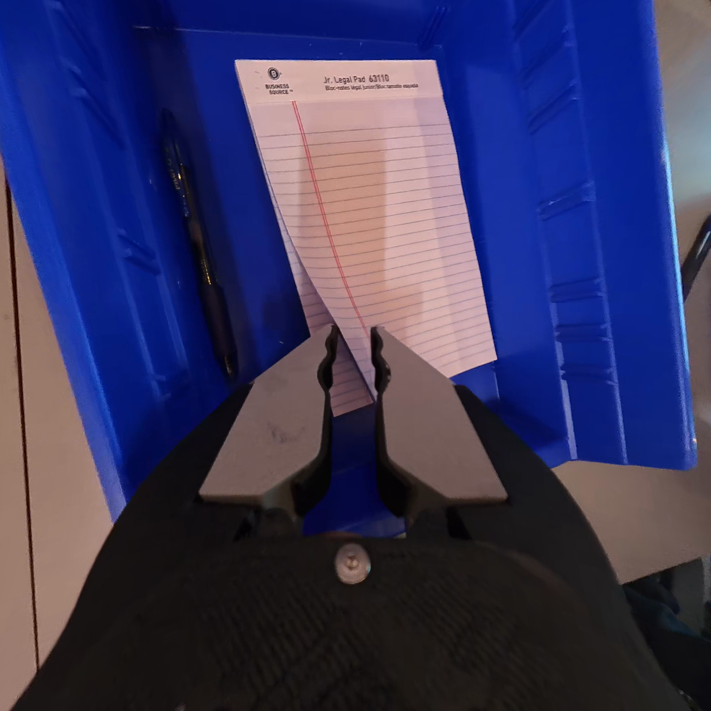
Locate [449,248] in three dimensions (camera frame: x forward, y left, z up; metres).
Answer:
(0.205, -0.065, 0.073)

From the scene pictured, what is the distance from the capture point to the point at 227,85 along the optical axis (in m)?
0.165

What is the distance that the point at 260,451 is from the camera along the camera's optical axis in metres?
0.073

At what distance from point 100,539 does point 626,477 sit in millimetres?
400

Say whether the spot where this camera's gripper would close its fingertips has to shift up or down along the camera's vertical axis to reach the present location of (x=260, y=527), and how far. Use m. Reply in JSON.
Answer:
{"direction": "down", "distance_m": 0.048}

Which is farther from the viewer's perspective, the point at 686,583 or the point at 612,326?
the point at 686,583

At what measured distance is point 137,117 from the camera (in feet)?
0.423

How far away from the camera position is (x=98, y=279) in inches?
3.19

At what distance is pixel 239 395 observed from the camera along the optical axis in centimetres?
9.1

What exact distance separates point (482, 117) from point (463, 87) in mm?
27

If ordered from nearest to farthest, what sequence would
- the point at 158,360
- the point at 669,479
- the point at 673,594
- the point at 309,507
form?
the point at 309,507
the point at 158,360
the point at 669,479
the point at 673,594

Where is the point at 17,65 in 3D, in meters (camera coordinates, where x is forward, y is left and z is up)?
(0.070, 0.079, 0.068)

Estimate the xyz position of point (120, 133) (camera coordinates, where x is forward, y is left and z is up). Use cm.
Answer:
(10.9, 8.6, 8.1)

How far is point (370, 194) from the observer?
0.610 ft

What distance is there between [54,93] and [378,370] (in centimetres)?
11.9

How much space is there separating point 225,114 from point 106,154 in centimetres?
9.7

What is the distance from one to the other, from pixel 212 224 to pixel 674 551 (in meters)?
0.496

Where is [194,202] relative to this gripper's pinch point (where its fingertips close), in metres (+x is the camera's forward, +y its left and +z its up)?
(0.004, 0.085, 0.067)

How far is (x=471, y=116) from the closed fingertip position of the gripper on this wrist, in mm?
158

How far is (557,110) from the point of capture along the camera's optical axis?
0.474 feet

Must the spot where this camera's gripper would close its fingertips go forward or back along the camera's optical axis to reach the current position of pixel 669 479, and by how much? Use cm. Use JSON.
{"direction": "forward", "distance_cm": 13.7}

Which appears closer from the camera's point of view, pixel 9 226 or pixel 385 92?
pixel 9 226

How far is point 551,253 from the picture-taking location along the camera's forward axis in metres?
0.166

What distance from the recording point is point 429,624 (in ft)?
0.142

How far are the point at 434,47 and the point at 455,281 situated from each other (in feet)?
0.499

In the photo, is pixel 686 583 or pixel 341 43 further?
pixel 686 583

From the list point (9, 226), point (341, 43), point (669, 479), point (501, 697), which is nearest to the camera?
point (501, 697)
